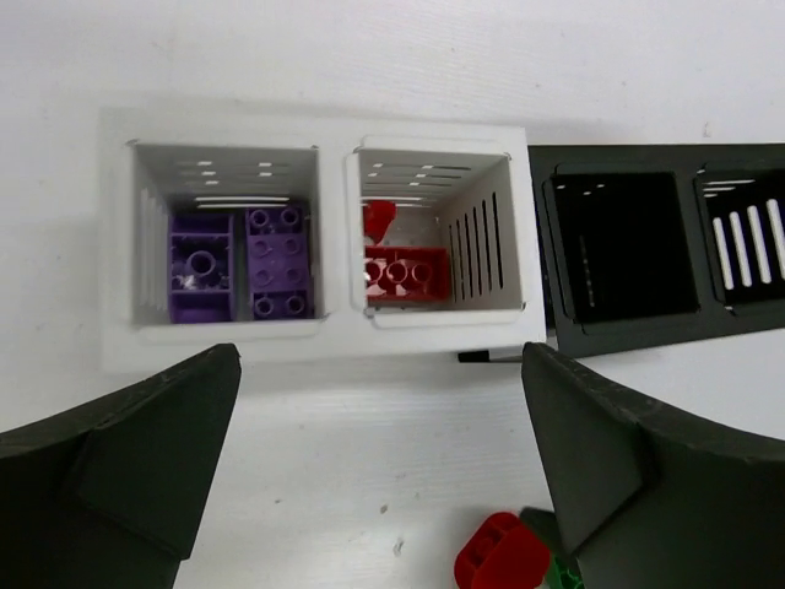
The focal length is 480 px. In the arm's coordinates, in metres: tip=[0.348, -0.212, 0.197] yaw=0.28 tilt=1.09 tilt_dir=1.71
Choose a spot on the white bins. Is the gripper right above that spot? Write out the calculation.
White bins: at (331, 336)
Where the gripper would land: (348, 363)
Gap right in the image: about -0.007 m
Gap up in the image: about 0.011 m
Image right, in the arm's axes = (cos(yaw), sin(yaw)) = (cos(0.28), sin(0.28)) = (0.961, 0.276)
Image up, in the arm's axes = (-sin(yaw), cos(yaw)) = (-0.276, 0.961)
Move = gap right * image right + gap up * image up = -0.007 * (0.961, 0.276) + 0.011 * (-0.276, 0.961) = (-0.010, 0.009) m
New position = tip + move = (0.348, -0.212) + (-0.010, 0.009) = (0.338, -0.203) m
Length of the move = sqrt((-0.010)^2 + 0.009^2) = 0.013 m
Lined up (within 0.02 m)? 0.013 < 0.02, so yes
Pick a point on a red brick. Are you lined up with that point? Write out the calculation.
Red brick: at (404, 273)
Where the gripper would land: (348, 363)
Gap right in the image: about 0.049 m
Gap up in the image: about 0.063 m
Image right, in the arm's axes = (cos(yaw), sin(yaw)) = (cos(0.28), sin(0.28)) = (0.961, 0.276)
Image up, in the arm's axes = (-sin(yaw), cos(yaw)) = (-0.276, 0.961)
Move = gap right * image right + gap up * image up = 0.049 * (0.961, 0.276) + 0.063 * (-0.276, 0.961) = (0.030, 0.074) m
New position = tip + move = (0.348, -0.212) + (0.030, 0.074) = (0.378, -0.138) m
Length of the move = sqrt(0.030^2 + 0.074^2) = 0.080 m
Lined up (within 0.02 m)? 0.080 >= 0.02, so no
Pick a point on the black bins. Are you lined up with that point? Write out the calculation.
Black bins: at (638, 329)
Where the gripper would land: (348, 363)
Gap right in the image: about 0.143 m
Gap up in the image: about 0.018 m
Image right, in the arm's axes = (cos(yaw), sin(yaw)) = (cos(0.28), sin(0.28)) = (0.961, 0.276)
Image up, in the arm's axes = (-sin(yaw), cos(yaw)) = (-0.276, 0.961)
Move = gap right * image right + gap up * image up = 0.143 * (0.961, 0.276) + 0.018 * (-0.276, 0.961) = (0.132, 0.057) m
New position = tip + move = (0.348, -0.212) + (0.132, 0.057) = (0.480, -0.155) m
Length of the move = sqrt(0.132^2 + 0.057^2) = 0.144 m
Lined up (within 0.02 m)? 0.144 >= 0.02, so no
